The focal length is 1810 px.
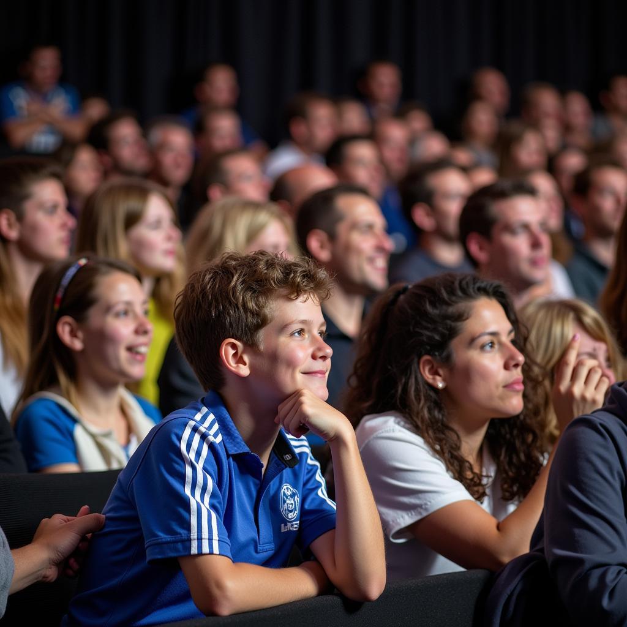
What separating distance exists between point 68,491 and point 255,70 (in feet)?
42.5

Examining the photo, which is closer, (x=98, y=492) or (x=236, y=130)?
(x=98, y=492)

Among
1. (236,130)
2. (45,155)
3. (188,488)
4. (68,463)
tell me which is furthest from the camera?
(236,130)

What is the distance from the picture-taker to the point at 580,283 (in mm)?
10008

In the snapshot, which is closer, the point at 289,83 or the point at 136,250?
the point at 136,250

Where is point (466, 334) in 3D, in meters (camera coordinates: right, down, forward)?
(0.37, 0.05, 4.35)

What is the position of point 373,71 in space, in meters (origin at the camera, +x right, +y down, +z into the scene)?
(0.54, -2.19, 16.44)

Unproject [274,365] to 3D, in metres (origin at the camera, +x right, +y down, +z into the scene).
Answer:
(-0.07, 0.10, 3.36)

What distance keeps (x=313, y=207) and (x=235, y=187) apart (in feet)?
7.32

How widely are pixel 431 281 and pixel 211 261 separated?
0.98 meters

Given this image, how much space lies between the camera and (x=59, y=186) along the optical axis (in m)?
7.08

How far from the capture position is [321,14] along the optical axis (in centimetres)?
1687

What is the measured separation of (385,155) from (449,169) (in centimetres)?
370

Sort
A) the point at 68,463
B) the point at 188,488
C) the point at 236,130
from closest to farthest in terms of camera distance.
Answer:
the point at 188,488
the point at 68,463
the point at 236,130

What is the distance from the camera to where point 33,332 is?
528 centimetres

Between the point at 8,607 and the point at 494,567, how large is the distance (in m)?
1.05

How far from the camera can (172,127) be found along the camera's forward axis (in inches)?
483

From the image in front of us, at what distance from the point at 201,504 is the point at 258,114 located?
537 inches

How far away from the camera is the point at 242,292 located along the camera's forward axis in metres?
3.37

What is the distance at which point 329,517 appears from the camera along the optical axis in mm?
3424

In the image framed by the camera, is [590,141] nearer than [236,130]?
No

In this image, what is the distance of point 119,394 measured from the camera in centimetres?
535

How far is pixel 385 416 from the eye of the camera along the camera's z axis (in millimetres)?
4301
